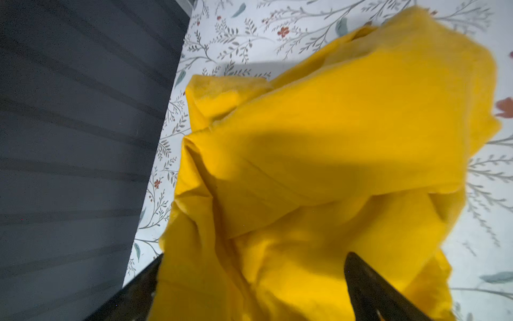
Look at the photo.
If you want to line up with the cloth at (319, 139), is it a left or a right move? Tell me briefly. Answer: To center on the cloth at (319, 139), the arm must translate right.
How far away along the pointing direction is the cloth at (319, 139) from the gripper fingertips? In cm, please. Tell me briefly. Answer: The along-axis distance from the fingertips to the cloth at (319, 139) works out to 3.5cm.
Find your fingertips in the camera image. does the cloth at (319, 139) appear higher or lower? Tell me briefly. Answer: In the camera image, the cloth at (319, 139) appears higher than the fingertips.
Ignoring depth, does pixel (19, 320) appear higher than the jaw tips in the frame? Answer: No.
